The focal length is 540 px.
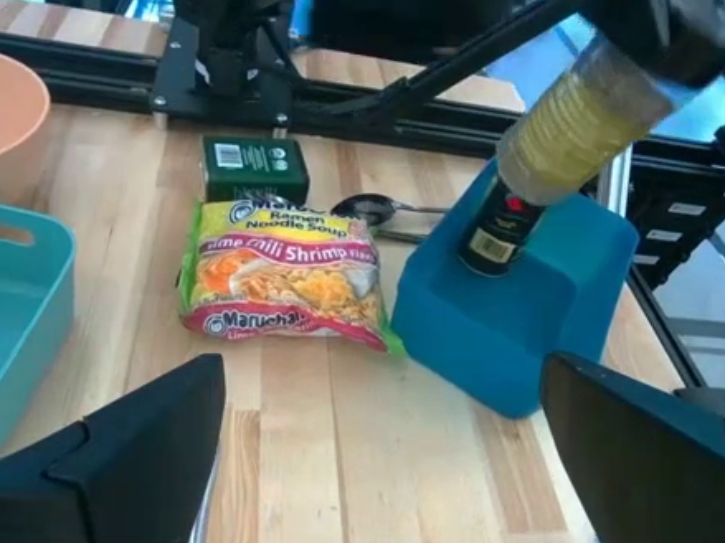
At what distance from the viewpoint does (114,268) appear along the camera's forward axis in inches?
14.20

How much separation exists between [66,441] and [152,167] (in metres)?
0.413

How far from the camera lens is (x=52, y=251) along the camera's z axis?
12.16 inches

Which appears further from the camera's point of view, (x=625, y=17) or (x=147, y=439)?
(x=625, y=17)

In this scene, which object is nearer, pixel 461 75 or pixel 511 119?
pixel 461 75

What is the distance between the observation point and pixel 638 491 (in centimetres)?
7.9

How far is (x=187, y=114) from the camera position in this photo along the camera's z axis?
465 millimetres

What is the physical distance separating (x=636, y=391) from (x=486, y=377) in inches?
10.21

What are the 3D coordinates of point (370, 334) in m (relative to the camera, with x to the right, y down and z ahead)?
(0.005, 0.040, 0.340)

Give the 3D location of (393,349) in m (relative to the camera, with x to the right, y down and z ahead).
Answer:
(0.021, 0.053, 0.363)

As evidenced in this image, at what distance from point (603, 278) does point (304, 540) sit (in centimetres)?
30.1

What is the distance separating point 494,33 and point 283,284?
1.002 feet

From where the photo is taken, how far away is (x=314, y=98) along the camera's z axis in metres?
0.561

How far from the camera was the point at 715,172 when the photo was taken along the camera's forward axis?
0.619m

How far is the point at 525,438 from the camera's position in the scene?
1.136 ft

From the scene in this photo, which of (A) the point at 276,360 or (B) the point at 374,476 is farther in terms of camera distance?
(A) the point at 276,360

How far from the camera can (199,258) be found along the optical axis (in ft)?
1.135

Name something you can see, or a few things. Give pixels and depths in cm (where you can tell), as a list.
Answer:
- yellow-and-red ramen packet (289,269): 34.3 cm
- small dark green box (255,160): 42.7 cm
- dark teal square container (514,304): 43.0 cm
- metal spoon (374,208)
